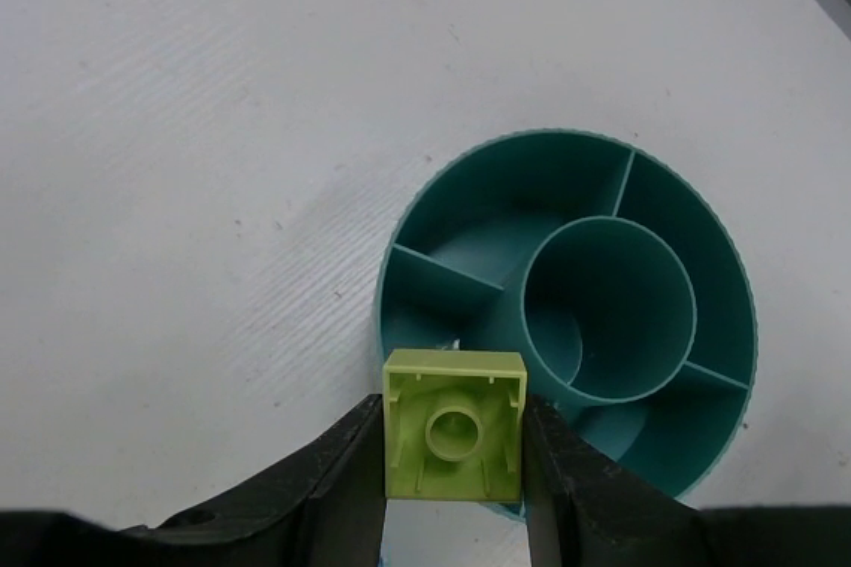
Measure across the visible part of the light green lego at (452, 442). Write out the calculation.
Physical size ~ 3.5 cm
Opposite edges: (450, 498), (456, 351)
Size in pixels = sqrt((456 - 450)**2 + (498 - 351)**2) = 147 px
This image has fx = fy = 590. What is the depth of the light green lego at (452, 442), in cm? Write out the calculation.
Depth = focal length * physical size / size in pixels = 590 * 3.5 / 147 = 14.0 cm
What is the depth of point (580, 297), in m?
0.268
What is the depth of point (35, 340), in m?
0.254
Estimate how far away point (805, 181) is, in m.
0.362
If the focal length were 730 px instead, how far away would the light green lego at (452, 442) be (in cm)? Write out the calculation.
Depth = focal length * physical size / size in pixels = 730 * 3.5 / 147 = 17.4 cm
